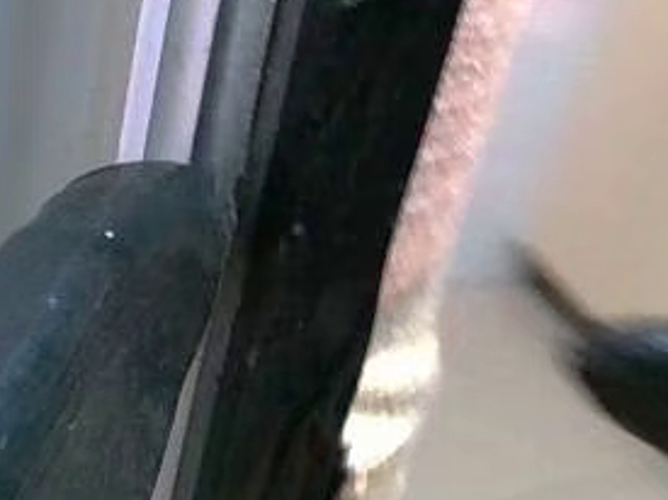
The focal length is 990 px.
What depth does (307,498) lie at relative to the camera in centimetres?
11.4

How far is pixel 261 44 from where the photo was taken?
9.1 cm

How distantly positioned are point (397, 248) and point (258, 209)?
0.014m

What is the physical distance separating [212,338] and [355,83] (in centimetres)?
3.0

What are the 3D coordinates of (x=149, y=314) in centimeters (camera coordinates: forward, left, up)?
(8.1, 1.4, -0.5)

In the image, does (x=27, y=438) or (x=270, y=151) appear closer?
(x=27, y=438)

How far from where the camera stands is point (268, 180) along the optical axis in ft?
0.321

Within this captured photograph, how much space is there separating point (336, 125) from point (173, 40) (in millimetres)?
17

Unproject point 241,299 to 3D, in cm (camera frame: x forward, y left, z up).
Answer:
(10.4, 0.9, -0.5)

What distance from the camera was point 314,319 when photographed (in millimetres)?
104

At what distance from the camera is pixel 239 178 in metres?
0.098

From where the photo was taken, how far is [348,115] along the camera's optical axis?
94 mm

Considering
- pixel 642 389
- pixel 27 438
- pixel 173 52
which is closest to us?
pixel 27 438

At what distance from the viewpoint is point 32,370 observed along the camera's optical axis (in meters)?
0.066

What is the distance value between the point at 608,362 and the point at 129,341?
0.115 metres

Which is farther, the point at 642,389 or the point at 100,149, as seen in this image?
the point at 642,389

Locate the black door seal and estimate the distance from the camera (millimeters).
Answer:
[360,144], 95 millimeters

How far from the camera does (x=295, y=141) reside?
9.6 centimetres
